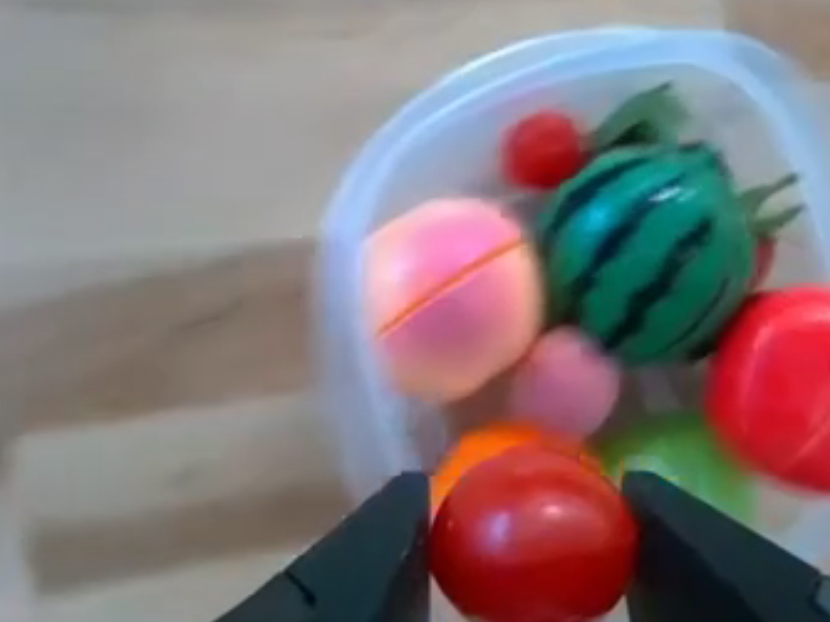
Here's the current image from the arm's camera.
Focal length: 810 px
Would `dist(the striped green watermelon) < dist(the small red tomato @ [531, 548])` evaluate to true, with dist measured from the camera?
No

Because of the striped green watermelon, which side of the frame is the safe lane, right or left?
Left

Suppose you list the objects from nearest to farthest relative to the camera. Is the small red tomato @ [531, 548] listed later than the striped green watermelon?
No

